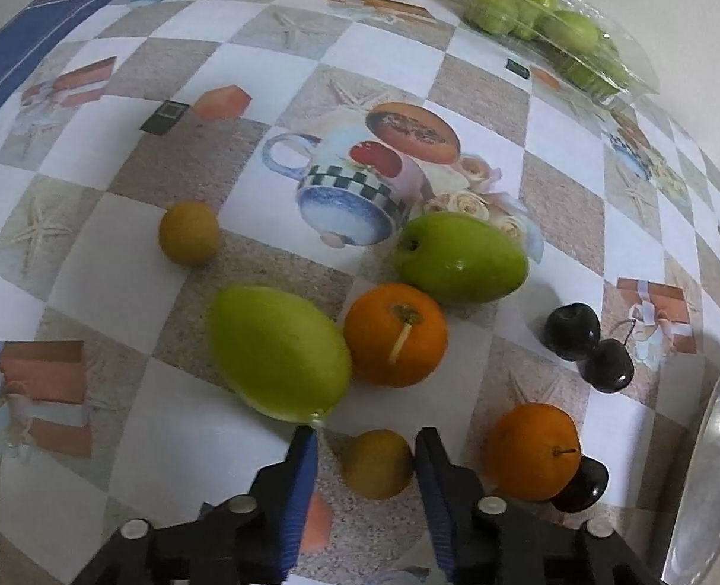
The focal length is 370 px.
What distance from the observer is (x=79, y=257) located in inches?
5.19

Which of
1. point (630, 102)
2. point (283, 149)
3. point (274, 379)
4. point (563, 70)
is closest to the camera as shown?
point (274, 379)

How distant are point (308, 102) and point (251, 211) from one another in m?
0.07

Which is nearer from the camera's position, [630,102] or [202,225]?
[202,225]

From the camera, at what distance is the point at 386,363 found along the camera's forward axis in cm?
11.4

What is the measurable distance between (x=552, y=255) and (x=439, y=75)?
0.13m

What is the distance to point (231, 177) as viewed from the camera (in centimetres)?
15.5

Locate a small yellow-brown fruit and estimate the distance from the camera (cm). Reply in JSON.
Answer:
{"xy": [376, 463], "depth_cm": 11.1}

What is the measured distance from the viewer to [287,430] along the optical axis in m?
0.13

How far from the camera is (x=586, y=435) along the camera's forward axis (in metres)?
0.15

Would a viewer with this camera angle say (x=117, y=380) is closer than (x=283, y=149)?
Yes

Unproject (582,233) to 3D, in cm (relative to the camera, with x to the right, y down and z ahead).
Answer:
(13.0, -3.9, 18.4)

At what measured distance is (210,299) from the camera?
13.8cm

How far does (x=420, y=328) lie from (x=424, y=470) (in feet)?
0.15

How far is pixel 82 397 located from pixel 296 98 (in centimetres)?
17.8

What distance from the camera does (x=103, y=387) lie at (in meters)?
0.12

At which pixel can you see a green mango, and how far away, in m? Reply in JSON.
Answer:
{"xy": [277, 352], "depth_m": 0.103}

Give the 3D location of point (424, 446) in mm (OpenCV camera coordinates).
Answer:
(20, 46, 102)

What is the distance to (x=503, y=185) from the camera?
0.18 m
